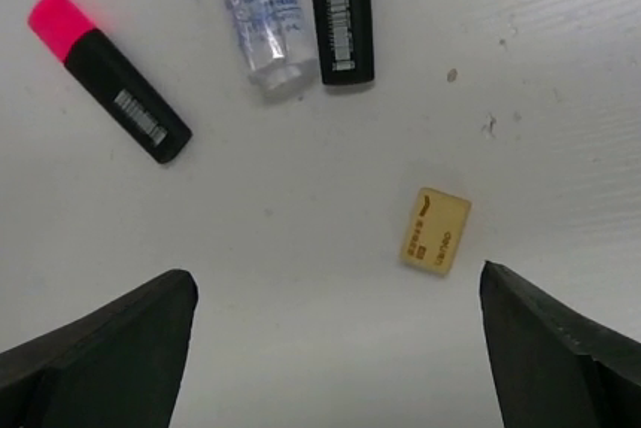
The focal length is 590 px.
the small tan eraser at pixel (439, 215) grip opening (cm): 2
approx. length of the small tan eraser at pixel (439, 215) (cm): 3
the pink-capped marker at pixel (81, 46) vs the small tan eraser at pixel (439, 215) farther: pink-capped marker
